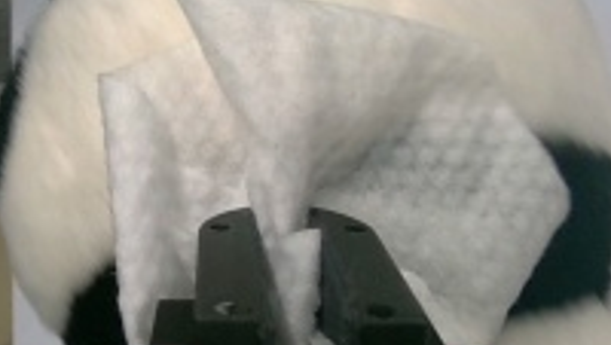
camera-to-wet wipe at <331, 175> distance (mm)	121
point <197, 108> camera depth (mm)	107
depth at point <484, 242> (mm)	120
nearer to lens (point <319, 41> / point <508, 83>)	point <319, 41>
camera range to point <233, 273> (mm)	84
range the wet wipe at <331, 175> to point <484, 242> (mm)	29
